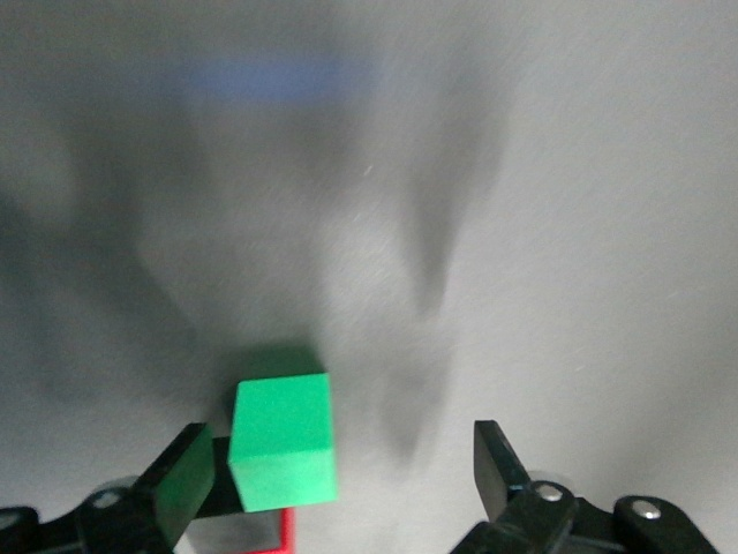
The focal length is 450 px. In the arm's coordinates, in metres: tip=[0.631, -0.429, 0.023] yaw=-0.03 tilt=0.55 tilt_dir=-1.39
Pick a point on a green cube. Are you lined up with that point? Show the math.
Green cube: at (284, 442)
Where the gripper would land: (339, 398)
Error right in the picture ≈ -0.019 m
Error up in the picture ≈ 0.021 m, ignoring height (the point only appears below the landing spot because of the viewpoint)
Picture right, in the arm's axes = (cos(yaw), sin(yaw)) = (cos(-0.03), sin(-0.03)) = (1.000, -0.030)
Picture up, in the arm's axes = (-sin(yaw), cos(yaw)) = (0.030, 1.000)
Move = error right * picture right + error up * picture up = -0.019 * (1.000, -0.030) + 0.021 * (0.030, 1.000) = (-0.018, 0.022) m
Target = tip + move = (0.631, -0.429) + (-0.018, 0.022) = (0.613, -0.407) m
Distance to move = sqrt((-0.018)^2 + 0.022^2) = 0.028 m
Lined up (within 0.02 m)? 0.028 >= 0.02, so no
